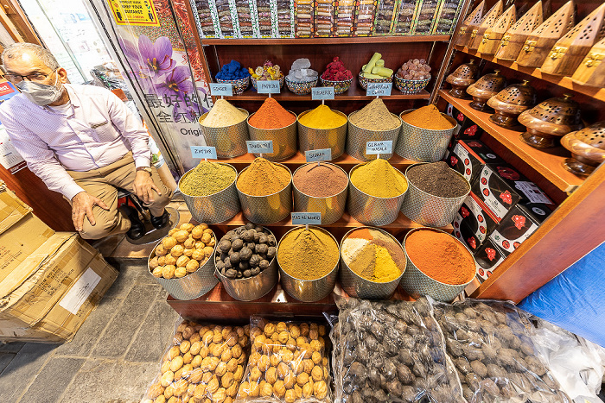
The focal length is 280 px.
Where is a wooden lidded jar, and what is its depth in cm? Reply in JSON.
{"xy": [550, 122], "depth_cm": 79.8}
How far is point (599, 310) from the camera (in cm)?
90.7
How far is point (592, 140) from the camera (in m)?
0.694
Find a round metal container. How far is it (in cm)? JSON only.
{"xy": [308, 285], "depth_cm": 96.7}
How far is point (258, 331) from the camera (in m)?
1.093
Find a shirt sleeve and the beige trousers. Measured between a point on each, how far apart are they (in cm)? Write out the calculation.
Shirt sleeve: at (130, 129), depth ≈ 142.2 cm
Beige trousers: at (109, 196), depth ≈ 141.2 cm
Offset across the image ≈ 34.8 cm
Depth offset = 142.2 - 141.2 = 1.0 cm
Distance = √(offset across the image² + depth offset²) = √(34.8² + 1.0²) = 34.8 cm
